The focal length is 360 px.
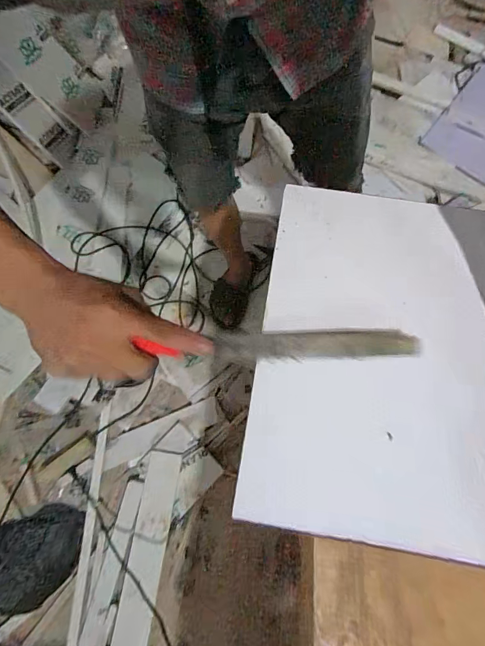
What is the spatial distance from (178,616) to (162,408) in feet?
1.596

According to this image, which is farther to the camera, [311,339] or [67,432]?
[67,432]

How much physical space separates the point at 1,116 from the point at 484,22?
1.959 metres

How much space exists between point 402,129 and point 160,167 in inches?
35.73

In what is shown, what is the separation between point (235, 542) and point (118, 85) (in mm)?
1469

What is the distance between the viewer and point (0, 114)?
3.401ft

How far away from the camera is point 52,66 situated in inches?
41.29

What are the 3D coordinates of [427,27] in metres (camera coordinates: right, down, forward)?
(0.805, -1.287, 1.418)

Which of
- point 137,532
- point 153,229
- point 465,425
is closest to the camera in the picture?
point 465,425

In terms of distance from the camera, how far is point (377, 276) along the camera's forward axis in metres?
0.355

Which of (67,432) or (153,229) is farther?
(153,229)

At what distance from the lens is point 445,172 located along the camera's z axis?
1.253 metres

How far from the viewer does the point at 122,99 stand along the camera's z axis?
3.897 feet

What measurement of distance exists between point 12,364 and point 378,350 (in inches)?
44.95

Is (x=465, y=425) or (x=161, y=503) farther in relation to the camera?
(x=161, y=503)

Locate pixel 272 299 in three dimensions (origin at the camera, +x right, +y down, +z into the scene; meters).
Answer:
(0.029, -0.024, 0.335)

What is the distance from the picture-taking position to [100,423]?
3.471 feet

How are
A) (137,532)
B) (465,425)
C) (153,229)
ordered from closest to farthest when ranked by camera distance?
(465,425) < (137,532) < (153,229)

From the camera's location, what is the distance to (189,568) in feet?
3.194

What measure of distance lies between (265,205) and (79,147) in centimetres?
66.4

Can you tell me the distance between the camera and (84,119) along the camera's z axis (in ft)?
3.787

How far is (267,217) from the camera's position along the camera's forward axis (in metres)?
1.238

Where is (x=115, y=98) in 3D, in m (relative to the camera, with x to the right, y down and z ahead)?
(-0.445, -0.787, 1.179)
